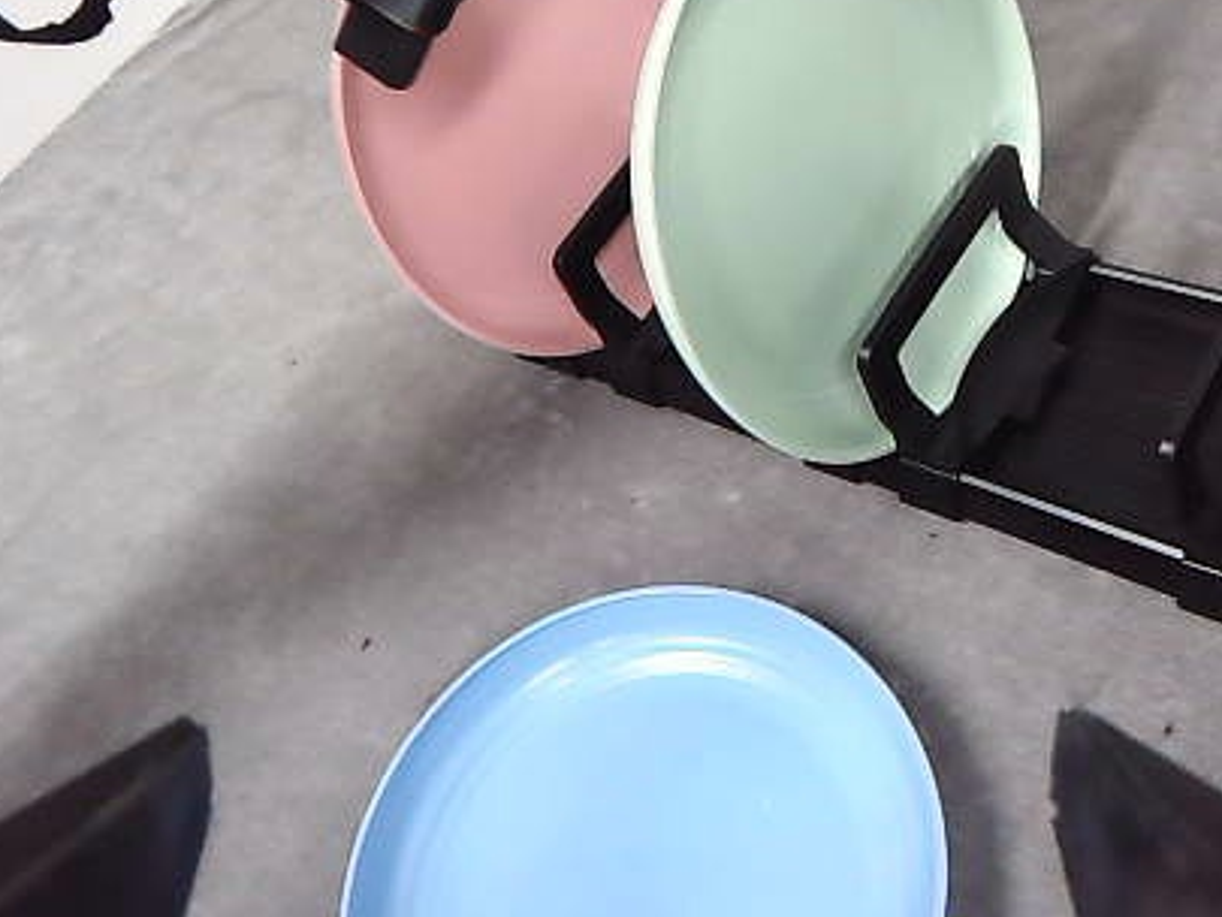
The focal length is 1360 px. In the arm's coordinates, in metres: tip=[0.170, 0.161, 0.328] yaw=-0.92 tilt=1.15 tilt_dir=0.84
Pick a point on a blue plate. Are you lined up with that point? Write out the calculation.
Blue plate: at (650, 876)
Spot straight below the gripper: below the image
Offset right in the image ≈ -0.112 m
Offset up in the image ≈ 0.127 m
Image right, in the arm's axes = (cos(yaw), sin(yaw)) = (cos(-0.92), sin(-0.92)) = (0.606, -0.796)
Image up, in the arm's axes = (-sin(yaw), cos(yaw)) = (0.796, 0.606)
Move = offset right · image right + offset up · image up = -0.112 · (0.606, -0.796) + 0.127 · (0.796, 0.606) = (0.033, 0.166) m
Target = tip + move = (0.170, 0.161) + (0.033, 0.166) = (0.203, 0.327) m
Distance to move = √(0.033² + 0.166²) = 0.169 m
Lined up (within 0.02 m)? 0.169 ≥ 0.02, so no
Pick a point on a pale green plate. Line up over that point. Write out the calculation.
Pale green plate: at (837, 58)
Spot straight below the gripper: below the image
Offset right in the image ≈ 0.008 m
Offset up in the image ≈ 0.347 m
Image right, in the arm's axes = (cos(yaw), sin(yaw)) = (cos(-0.92), sin(-0.92)) = (0.606, -0.796)
Image up, in the arm's axes = (-sin(yaw), cos(yaw)) = (0.796, 0.606)
Move = offset right · image right + offset up · image up = 0.008 · (0.606, -0.796) + 0.347 · (0.796, 0.606) = (0.281, 0.204) m
Target = tip + move = (0.170, 0.161) + (0.281, 0.204) = (0.451, 0.365) m
Distance to move = √(0.281² + 0.204²) = 0.347 m
Lined up before moving (within 0.02 m)? 0.347 ≥ 0.02, so no
